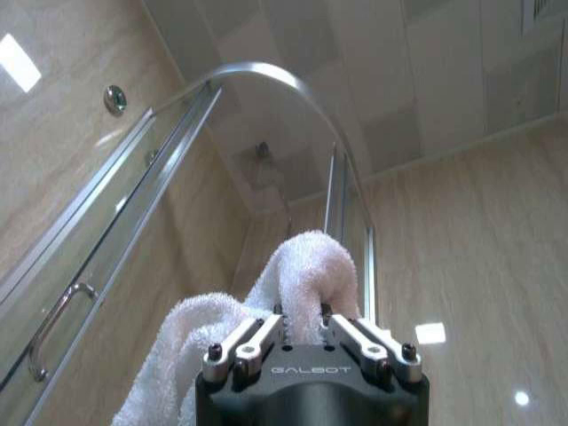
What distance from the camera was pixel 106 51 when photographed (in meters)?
1.314

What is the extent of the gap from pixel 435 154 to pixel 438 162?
4.6 centimetres

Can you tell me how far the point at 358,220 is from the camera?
145.5 cm

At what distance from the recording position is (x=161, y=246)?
142.5 cm

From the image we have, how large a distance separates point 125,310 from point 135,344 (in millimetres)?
118

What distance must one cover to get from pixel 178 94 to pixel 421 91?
1.252 meters

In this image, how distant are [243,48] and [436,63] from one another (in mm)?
1004

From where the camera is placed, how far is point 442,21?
133.9 cm

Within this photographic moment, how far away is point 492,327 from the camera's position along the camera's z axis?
3.480 ft

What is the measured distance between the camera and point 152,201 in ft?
2.752

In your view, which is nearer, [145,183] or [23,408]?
[23,408]

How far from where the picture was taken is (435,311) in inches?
46.71

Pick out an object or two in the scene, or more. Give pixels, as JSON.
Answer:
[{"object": "white towel", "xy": [302, 275]}, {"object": "shower enclosure", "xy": [258, 76]}]

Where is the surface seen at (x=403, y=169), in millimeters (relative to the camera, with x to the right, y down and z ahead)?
(703, -233, 1760)

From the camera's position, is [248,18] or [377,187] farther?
[377,187]

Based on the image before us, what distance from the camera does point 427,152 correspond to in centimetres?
168.4

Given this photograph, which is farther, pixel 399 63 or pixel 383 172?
pixel 383 172

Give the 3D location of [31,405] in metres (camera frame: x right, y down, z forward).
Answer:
(-0.482, 0.258, 0.534)
